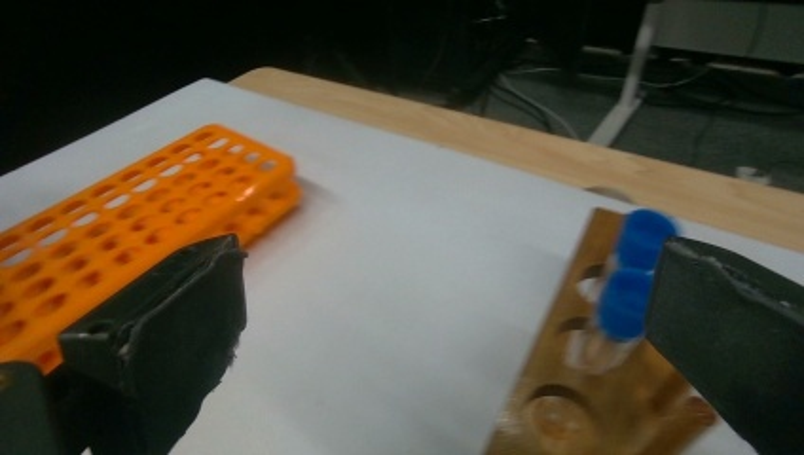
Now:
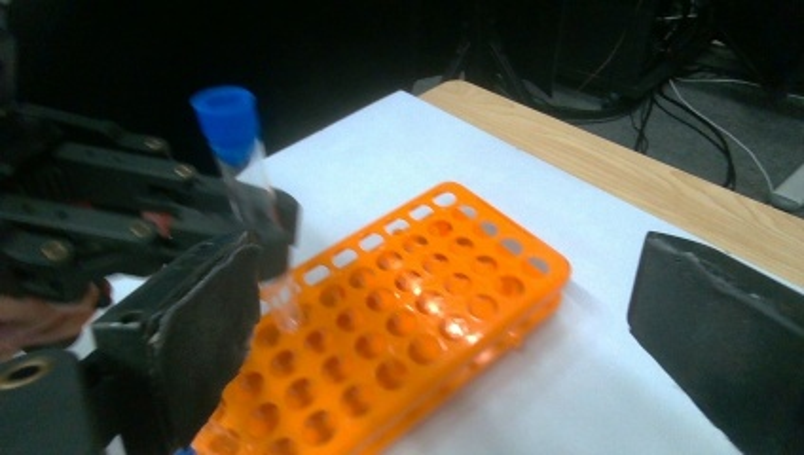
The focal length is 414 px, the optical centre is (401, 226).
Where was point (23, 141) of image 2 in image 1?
out of view
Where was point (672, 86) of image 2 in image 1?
[502, 78]
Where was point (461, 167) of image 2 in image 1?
[247, 126]
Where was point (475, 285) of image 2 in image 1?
[212, 187]
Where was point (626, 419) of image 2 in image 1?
[344, 265]
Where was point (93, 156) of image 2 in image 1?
out of view
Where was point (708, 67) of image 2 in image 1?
[527, 60]
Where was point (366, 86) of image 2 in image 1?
hidden
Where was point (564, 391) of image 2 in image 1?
[301, 259]
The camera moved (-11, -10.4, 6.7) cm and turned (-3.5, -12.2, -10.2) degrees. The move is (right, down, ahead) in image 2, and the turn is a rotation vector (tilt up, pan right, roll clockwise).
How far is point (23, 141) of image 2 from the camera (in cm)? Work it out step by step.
Match in image 1: out of view, so can't triangulate
Depth by eye ≈ 14.9 cm
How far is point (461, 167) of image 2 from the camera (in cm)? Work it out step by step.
Match in image 1: (247, 126)
Lens distortion: small
With the camera's turn undone = (247, 126) rotated by (3.5, 12.2, 10.2) degrees = (360, 87)
Shift in x = 360 - 461 = -101 px
Pixels from centre = 360 - 401 = -41 px
Depth = (focal length × move right - pixels from centre × move ahead) / shift = (414 × (-11) - (-41) × 6.7) / (-101) = (-4554 - (-274.7)) / (-101) = -4279.3 / (-101) = 42.4 cm
